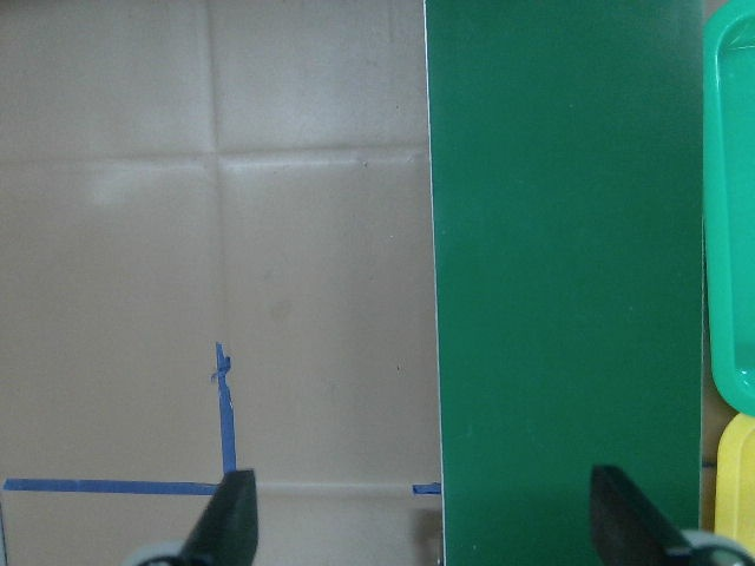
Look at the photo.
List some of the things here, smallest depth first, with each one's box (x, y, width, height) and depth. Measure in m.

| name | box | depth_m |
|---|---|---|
| green board | [426, 0, 276, 566] | 0.301 |
| green plastic tray | [704, 0, 51, 415] | 0.334 |

